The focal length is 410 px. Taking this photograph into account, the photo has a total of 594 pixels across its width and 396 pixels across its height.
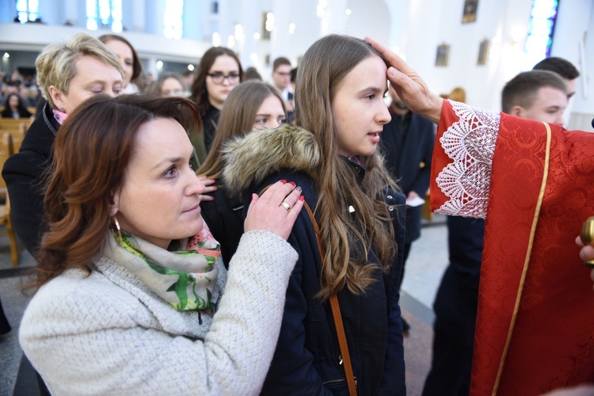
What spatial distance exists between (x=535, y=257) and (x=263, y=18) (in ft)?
67.8

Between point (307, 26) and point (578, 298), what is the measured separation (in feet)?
51.5

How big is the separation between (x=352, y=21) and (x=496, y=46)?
4974mm

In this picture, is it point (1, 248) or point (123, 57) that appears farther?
point (1, 248)

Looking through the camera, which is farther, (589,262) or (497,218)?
(497,218)

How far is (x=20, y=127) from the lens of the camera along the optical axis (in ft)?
15.0

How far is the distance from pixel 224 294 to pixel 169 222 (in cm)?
23

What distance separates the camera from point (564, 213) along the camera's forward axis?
125 cm

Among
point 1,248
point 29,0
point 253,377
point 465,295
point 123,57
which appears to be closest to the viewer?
point 253,377

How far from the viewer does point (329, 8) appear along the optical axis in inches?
387

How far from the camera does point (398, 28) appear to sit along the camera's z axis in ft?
40.0

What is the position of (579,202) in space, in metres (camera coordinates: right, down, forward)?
(0.85, 0.01, 1.23)

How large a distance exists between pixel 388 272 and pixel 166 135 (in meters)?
0.87

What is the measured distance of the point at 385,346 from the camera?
1.29 m

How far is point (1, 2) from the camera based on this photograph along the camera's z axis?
82.3 ft

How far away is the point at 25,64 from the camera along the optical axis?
23750 mm

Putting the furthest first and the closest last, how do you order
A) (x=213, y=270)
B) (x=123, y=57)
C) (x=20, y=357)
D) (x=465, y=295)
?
1. (x=123, y=57)
2. (x=20, y=357)
3. (x=465, y=295)
4. (x=213, y=270)

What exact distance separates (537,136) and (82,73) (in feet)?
6.13

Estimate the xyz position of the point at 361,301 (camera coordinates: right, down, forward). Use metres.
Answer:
(0.20, 0.32, 1.27)

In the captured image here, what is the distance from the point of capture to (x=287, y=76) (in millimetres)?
5586

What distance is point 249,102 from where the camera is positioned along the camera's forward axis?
2.10 meters

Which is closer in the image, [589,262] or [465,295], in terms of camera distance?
[589,262]

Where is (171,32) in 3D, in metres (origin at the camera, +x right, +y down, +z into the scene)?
(-8.96, -11.78, 29.22)
